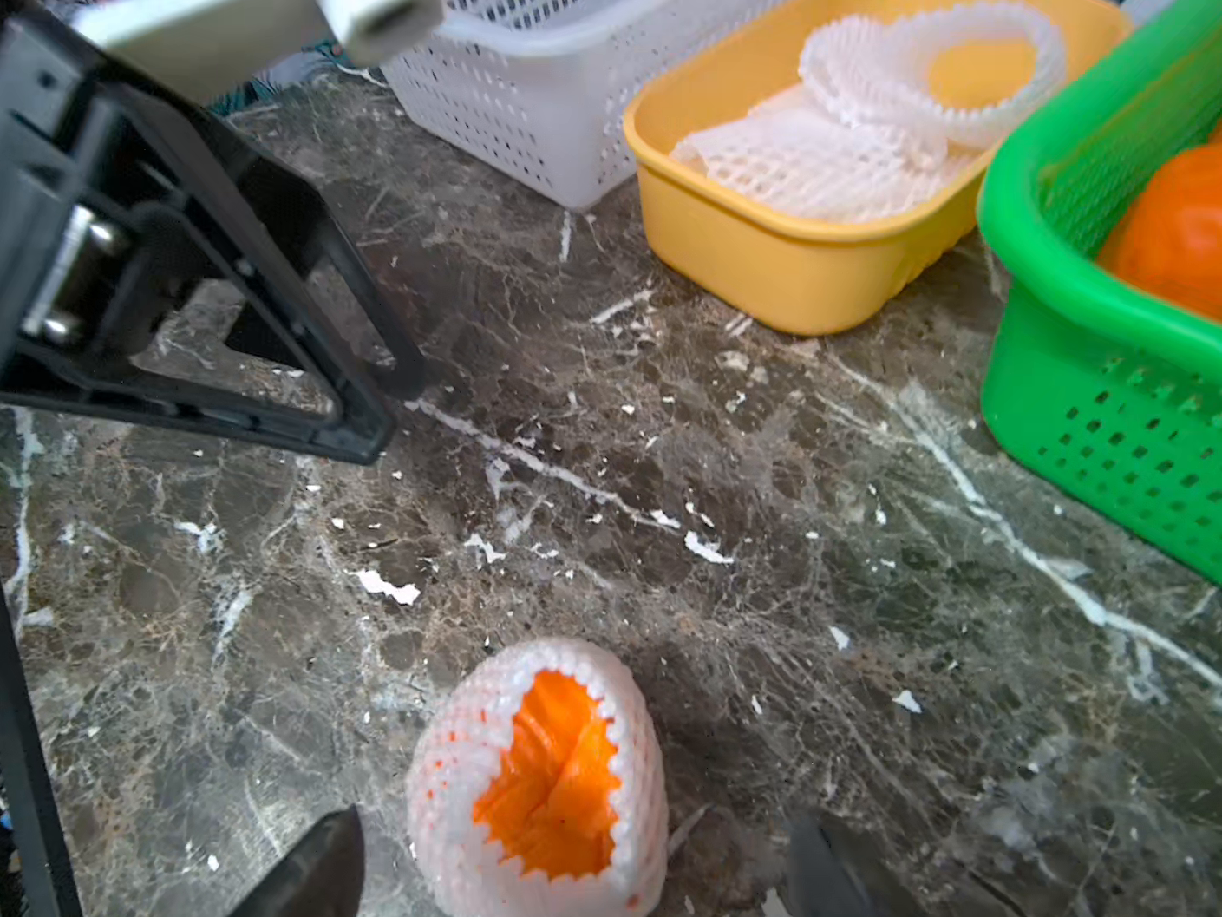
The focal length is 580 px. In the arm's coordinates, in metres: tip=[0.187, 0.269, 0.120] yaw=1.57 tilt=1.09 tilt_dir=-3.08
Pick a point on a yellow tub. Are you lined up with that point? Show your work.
Yellow tub: at (813, 275)
Where the gripper would land if it went straight down: (593, 868)
Error right in the image: about 0.097 m
Error up in the image: about 0.211 m
Image right, in the arm's axes = (cos(yaw), sin(yaw)) = (cos(1.57), sin(1.57)) = (0.001, 1.000)
Image up, in the arm's axes = (-sin(yaw), cos(yaw)) = (-1.000, 0.001)
Move = error right * image right + error up * image up = 0.097 * (0.001, 1.000) + 0.211 * (-1.000, 0.001) = (-0.211, 0.097) m
Target = tip + move = (0.187, 0.269) + (-0.211, 0.097) = (-0.024, 0.366) m
Length of the move = sqrt((-0.211)^2 + 0.097^2) = 0.232 m
Lined up (within 0.02 m)? 0.232 >= 0.02, so no
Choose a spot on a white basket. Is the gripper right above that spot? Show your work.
White basket: at (546, 47)
Where the gripper would land if it went straight down: (593, 868)
Error right in the image: about -0.014 m
Error up in the image: about 0.290 m
Image right, in the arm's axes = (cos(yaw), sin(yaw)) = (cos(1.57), sin(1.57)) = (0.001, 1.000)
Image up, in the arm's axes = (-sin(yaw), cos(yaw)) = (-1.000, 0.001)
Move = error right * image right + error up * image up = -0.014 * (0.001, 1.000) + 0.290 * (-1.000, 0.001) = (-0.290, -0.014) m
Target = tip + move = (0.187, 0.269) + (-0.290, -0.014) = (-0.103, 0.255) m
Length of the move = sqrt((-0.290)^2 + (-0.014)^2) = 0.290 m
Lined up (within 0.02 m)? 0.290 >= 0.02, so no
